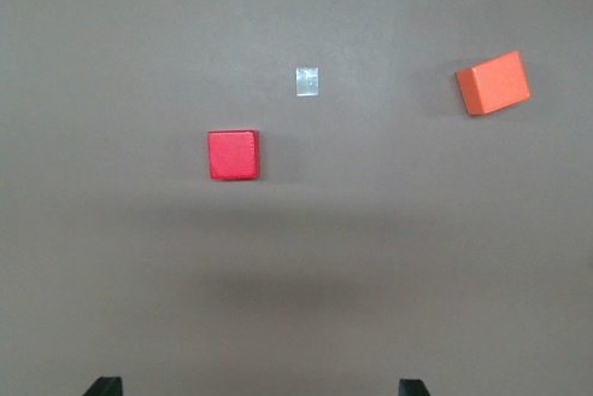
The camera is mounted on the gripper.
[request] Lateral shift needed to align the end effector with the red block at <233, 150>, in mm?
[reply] It comes to 52 mm left.
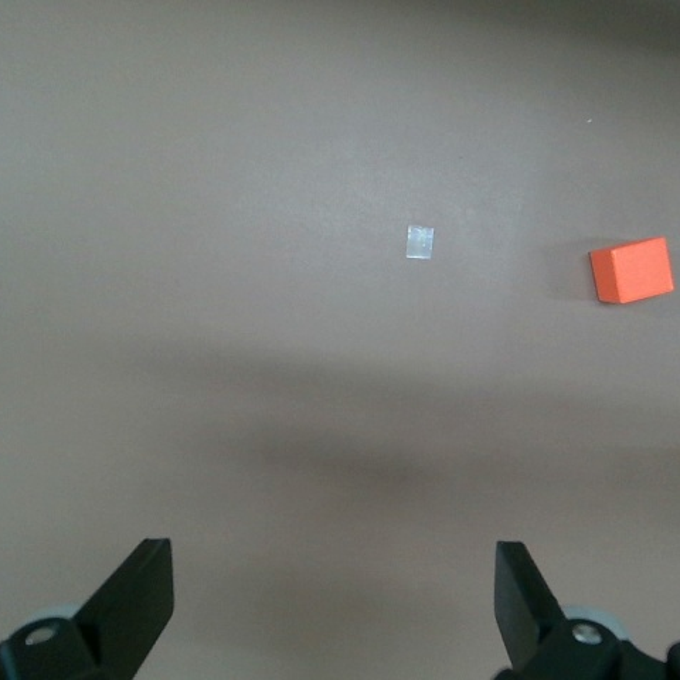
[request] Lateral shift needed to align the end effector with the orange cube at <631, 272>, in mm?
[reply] It comes to 242 mm right.
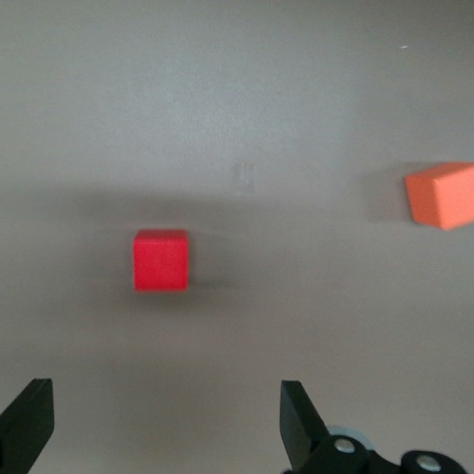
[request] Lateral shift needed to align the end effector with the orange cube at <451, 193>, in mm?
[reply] It comes to 246 mm right.
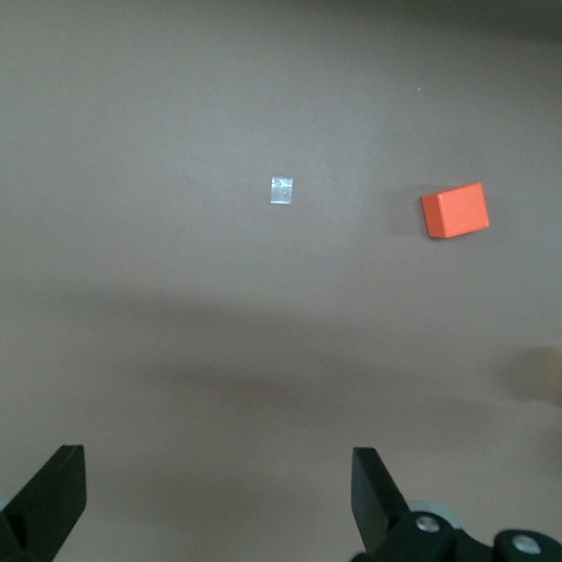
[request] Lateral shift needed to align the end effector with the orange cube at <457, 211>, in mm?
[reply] It comes to 236 mm right.
